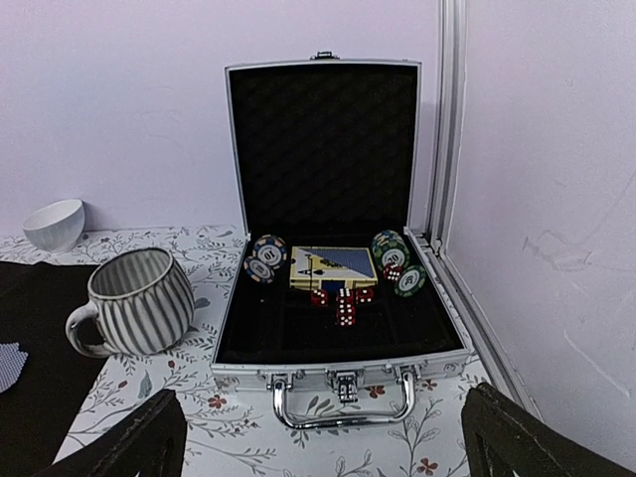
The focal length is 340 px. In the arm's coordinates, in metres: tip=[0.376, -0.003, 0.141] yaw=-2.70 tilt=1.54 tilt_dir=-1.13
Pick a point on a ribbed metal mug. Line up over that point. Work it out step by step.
Ribbed metal mug: pixel (140, 305)
Where the gripper would land: below the image
Error right in the image ≈ -0.147 m
Error up in the image ≈ 0.131 m
Image right, in the arm's axes = (cos(yaw), sin(yaw)) = (cos(-2.70), sin(-2.70)) = (-0.904, -0.427)
Image up, in the arm's axes = (-sin(yaw), cos(yaw)) = (0.427, -0.904)
Move = error right × image right + error up × image up = -0.147 × (-0.904, -0.427) + 0.131 × (0.427, -0.904) = (0.189, -0.056) m
Target = tip + move = (0.376, -0.003) + (0.189, -0.056) = (0.565, -0.059) m
Length of the move = √(0.189² + (-0.056)²) = 0.197 m
Lined up to begin with (within 0.02 m)? 0.197 ≥ 0.02, so no
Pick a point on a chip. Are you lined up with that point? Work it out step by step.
Chip: pixel (411, 280)
Where the gripper would land: below the image
Error right in the image ≈ 0.091 m
Error up in the image ≈ 0.223 m
Image right, in the arm's axes = (cos(yaw), sin(yaw)) = (cos(-2.70), sin(-2.70)) = (-0.904, -0.427)
Image up, in the arm's axes = (-sin(yaw), cos(yaw)) = (0.427, -0.904)
Move = error right × image right + error up × image up = 0.091 × (-0.904, -0.427) + 0.223 × (0.427, -0.904) = (0.013, -0.240) m
Target = tip + move = (0.376, -0.003) + (0.013, -0.240) = (0.389, -0.243) m
Length of the move = √(0.013² + (-0.240)²) = 0.240 m
Lined up (within 0.02 m)? 0.240 ≥ 0.02, so no
